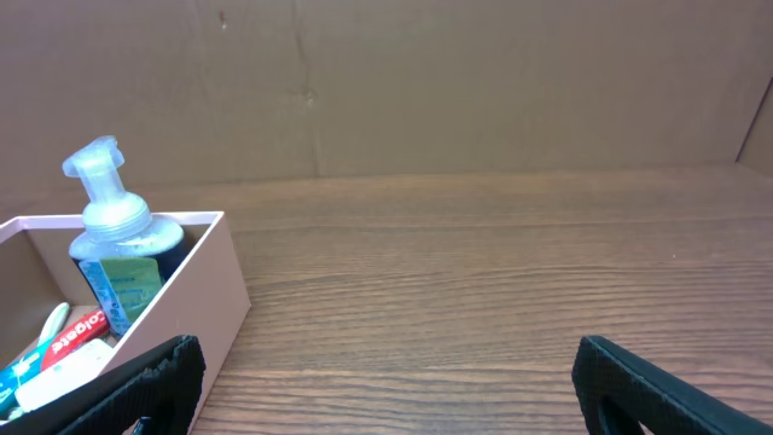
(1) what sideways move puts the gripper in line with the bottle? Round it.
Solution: Left: 0.19 metres.
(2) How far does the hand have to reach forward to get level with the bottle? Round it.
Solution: 0.18 metres.
